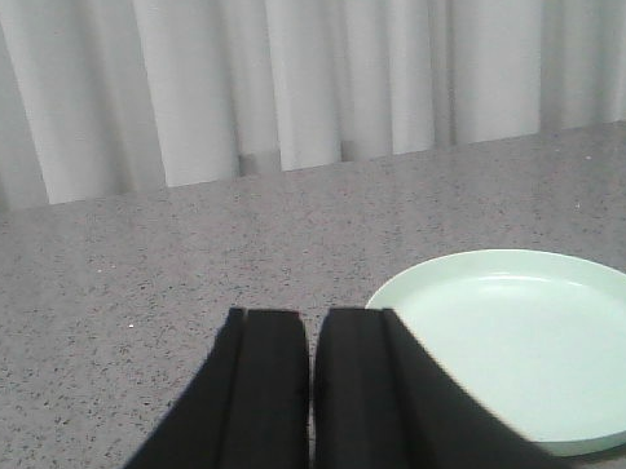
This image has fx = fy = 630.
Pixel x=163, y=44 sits 65.0 cm from the camera.
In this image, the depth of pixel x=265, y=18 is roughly 66.2 cm.
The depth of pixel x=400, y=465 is 8.0 cm.
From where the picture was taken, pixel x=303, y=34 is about 66.4 cm away.
